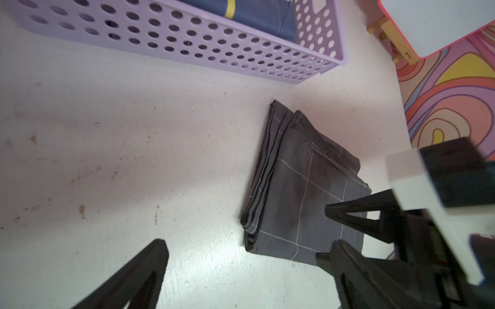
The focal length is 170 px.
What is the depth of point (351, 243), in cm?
32.3
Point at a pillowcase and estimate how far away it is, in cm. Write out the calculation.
Position in the image: (302, 187)
Edge pixels: (292, 260), (327, 137)
Size in pixels = √((327 - 292)² + (260 - 137)²) = 128 px
True size ≈ 20.0 cm
Depth = focal length × true size / size in pixels = 170 × 20.0 / 128 = 26.6 cm
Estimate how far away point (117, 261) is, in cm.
15.1
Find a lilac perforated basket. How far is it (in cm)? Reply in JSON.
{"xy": [187, 40], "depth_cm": 16.1}
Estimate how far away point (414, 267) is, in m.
0.140
